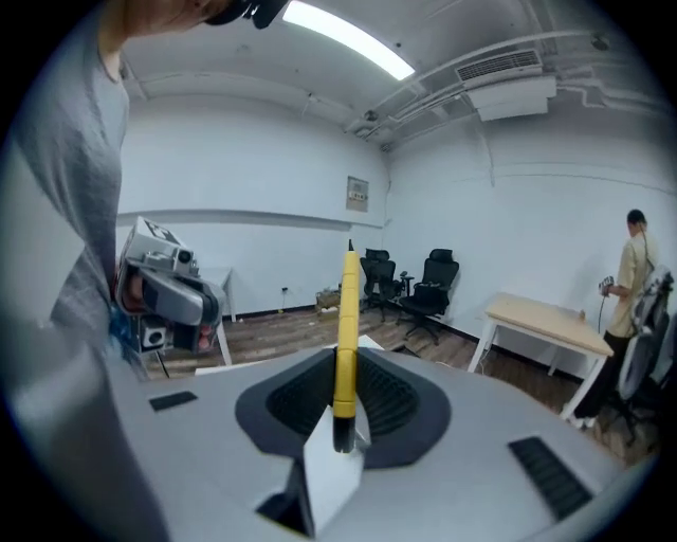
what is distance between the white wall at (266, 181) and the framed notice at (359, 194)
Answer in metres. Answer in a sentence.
Measured in 3D, the distance from the white wall at (266, 181) to the framed notice at (359, 194) is 1.425 metres.
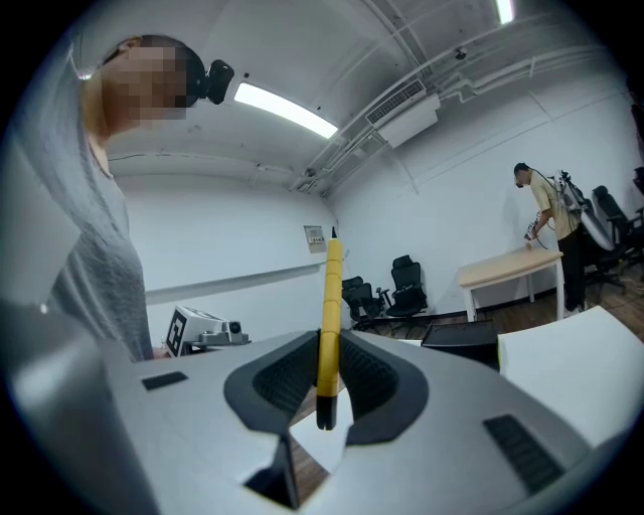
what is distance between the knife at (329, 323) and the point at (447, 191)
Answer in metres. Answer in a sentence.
Measured in 3D, the distance from the knife at (329, 323) to the point at (447, 191) is 2.549 metres.
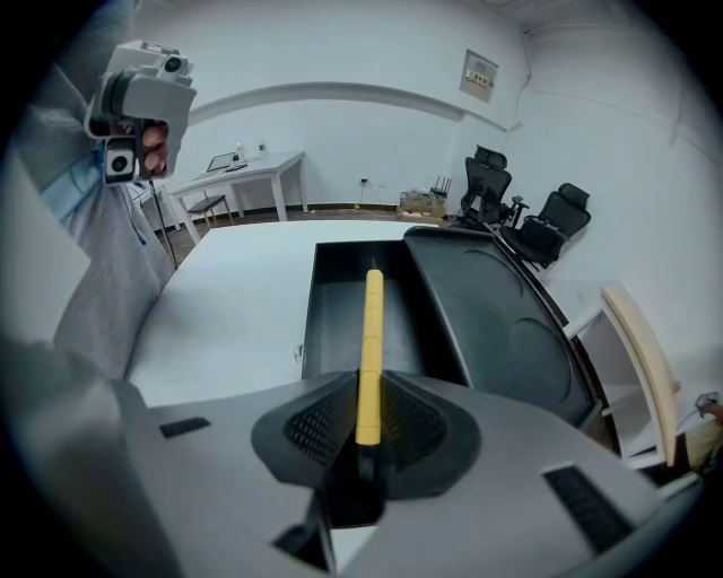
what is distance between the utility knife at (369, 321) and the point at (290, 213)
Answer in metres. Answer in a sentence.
Measured in 3D, the distance from the utility knife at (369, 321) to the point at (290, 213) is 2.193 metres.
